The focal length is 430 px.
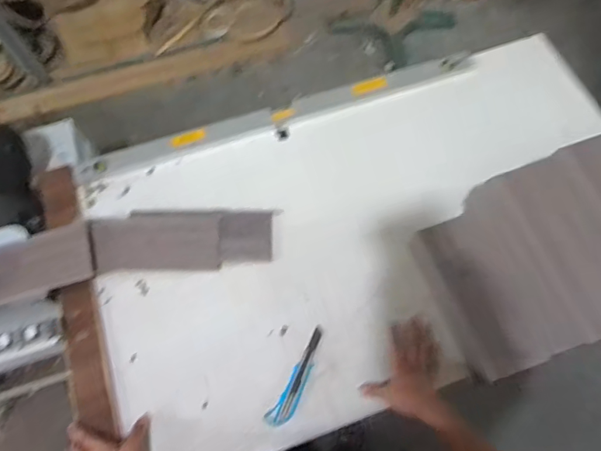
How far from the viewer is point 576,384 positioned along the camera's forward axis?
1.617 meters

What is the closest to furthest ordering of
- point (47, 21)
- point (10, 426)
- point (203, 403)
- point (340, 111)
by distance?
point (203, 403)
point (340, 111)
point (10, 426)
point (47, 21)

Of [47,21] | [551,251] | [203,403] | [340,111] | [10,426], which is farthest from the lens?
[47,21]

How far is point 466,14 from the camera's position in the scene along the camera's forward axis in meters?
2.221

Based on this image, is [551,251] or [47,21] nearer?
[551,251]

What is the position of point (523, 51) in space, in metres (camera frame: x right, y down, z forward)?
(0.549, -0.429, 1.067)

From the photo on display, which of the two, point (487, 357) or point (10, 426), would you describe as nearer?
point (487, 357)

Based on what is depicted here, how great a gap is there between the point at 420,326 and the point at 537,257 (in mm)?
246

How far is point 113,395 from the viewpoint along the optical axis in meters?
0.813

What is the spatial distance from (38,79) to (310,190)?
1702 mm

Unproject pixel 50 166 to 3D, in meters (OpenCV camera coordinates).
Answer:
(-0.719, -0.169, 1.244)

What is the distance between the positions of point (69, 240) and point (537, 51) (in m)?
1.178

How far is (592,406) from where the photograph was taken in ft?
5.255

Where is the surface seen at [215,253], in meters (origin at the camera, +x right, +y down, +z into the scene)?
(-0.178, 0.058, 0.901)

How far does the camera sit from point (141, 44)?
2041 mm

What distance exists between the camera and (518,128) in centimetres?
102.7

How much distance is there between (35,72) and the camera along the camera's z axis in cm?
200.2

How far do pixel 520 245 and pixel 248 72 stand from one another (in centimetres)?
164.6

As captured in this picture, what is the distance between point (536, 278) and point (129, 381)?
29.89 inches

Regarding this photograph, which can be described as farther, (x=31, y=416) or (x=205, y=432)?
(x=31, y=416)

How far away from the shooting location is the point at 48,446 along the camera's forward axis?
162.9 centimetres

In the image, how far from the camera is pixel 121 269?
892 mm

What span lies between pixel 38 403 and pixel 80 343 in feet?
3.414
